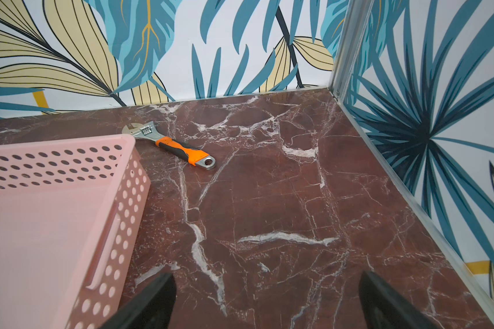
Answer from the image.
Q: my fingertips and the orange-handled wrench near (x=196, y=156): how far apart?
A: About 26.5cm.
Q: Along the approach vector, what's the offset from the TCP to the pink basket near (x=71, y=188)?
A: About 18.3cm.
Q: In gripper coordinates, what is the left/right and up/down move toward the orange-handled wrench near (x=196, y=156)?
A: Left: 11.7cm, then down: 3.7cm.
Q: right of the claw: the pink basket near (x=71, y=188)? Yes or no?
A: No.
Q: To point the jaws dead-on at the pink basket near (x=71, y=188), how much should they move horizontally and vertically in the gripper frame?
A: Left: 29.2cm, then down: 6.4cm.
